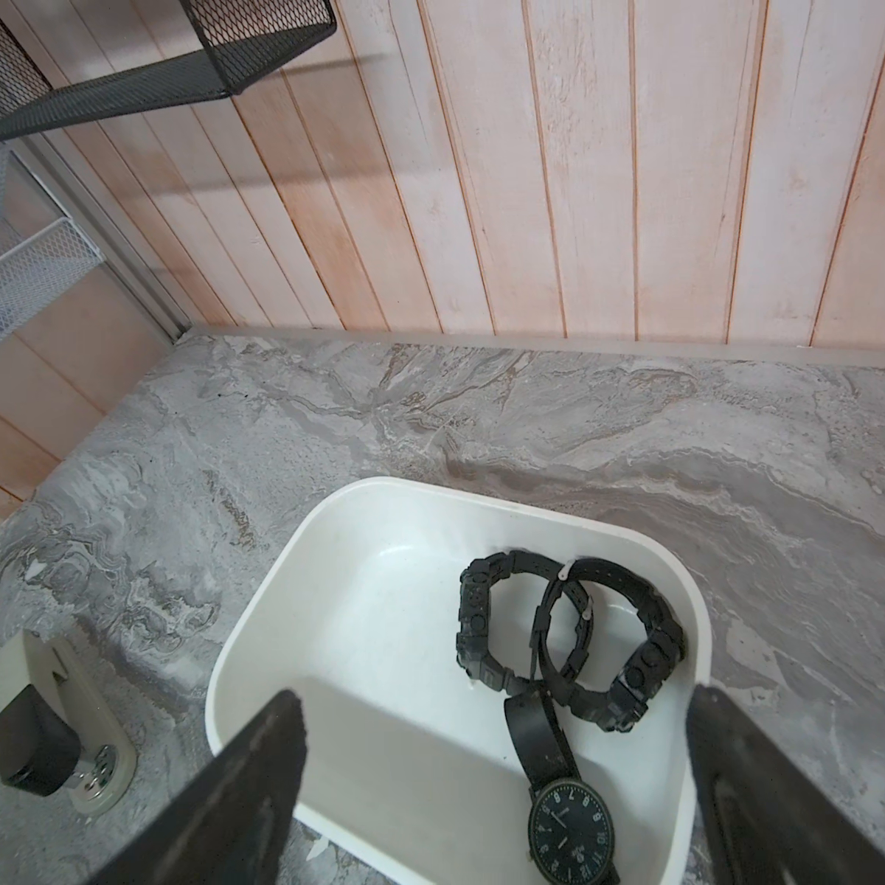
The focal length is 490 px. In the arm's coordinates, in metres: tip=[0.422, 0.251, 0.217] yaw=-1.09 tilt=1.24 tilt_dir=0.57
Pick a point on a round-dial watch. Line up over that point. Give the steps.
Round-dial watch: pixel (563, 817)
Where the gripper would land: (605, 847)
Gap right in the image ≈ -0.018 m
Gap up in the image ≈ 0.011 m
Image right, in the arm's axes = (cos(yaw), sin(yaw)) = (cos(-1.09), sin(-1.09)) = (0.462, -0.887)
Image up, in the arm's axes = (-sin(yaw), cos(yaw)) = (0.887, 0.462)
Move = gap right * image right + gap up * image up = -0.018 * (0.462, -0.887) + 0.011 * (0.887, 0.462) = (0.001, 0.021) m
Target = tip + move = (0.422, 0.251) + (0.001, 0.021) = (0.423, 0.272) m
Distance to move = sqrt(0.001^2 + 0.021^2) = 0.021 m
Lined up before the move (within 0.02 m)? 0.021 >= 0.02, so no
